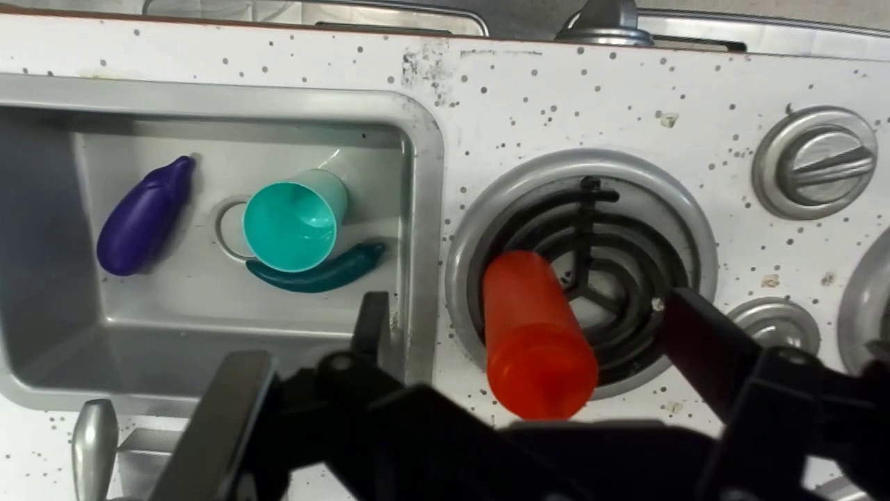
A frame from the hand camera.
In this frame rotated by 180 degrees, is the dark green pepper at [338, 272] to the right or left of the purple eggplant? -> Left.
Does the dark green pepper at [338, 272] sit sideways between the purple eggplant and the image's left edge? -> No.
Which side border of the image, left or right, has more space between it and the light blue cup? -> Right.
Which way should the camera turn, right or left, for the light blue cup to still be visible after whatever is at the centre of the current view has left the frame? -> Left.
